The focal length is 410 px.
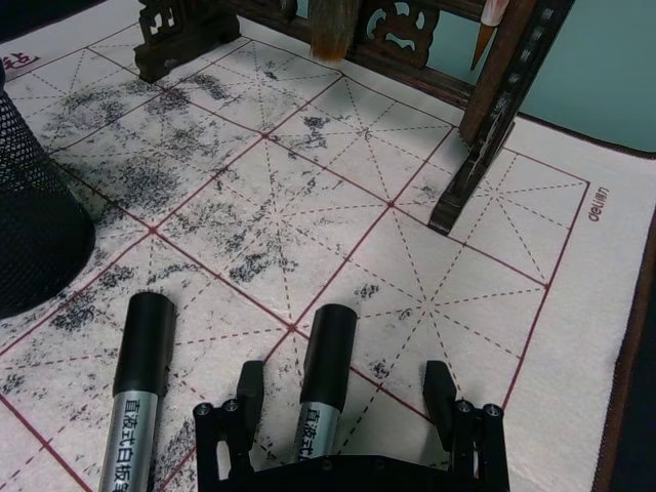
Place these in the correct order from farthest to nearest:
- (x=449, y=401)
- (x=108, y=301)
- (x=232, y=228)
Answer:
(x=232, y=228) → (x=108, y=301) → (x=449, y=401)

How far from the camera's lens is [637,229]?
244 mm

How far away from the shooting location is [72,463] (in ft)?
0.52

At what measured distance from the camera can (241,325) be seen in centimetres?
19.7

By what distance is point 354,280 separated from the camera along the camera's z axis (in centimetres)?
21.5

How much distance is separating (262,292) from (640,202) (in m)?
0.25

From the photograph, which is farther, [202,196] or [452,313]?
[202,196]

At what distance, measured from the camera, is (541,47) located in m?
0.18

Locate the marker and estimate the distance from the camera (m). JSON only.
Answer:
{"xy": [325, 382], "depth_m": 0.165}

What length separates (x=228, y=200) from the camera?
24.3 centimetres

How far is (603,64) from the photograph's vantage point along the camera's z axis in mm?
270

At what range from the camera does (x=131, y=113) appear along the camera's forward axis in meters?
0.29

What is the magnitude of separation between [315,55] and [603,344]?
0.22 metres

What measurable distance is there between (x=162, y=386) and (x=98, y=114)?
21.3 cm

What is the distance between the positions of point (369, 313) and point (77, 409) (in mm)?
137

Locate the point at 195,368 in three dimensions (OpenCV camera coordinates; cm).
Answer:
(-5.9, 5.6, 18.3)

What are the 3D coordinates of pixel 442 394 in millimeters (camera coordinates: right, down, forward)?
(42, 53, 145)

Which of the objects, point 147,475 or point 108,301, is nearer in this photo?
point 147,475
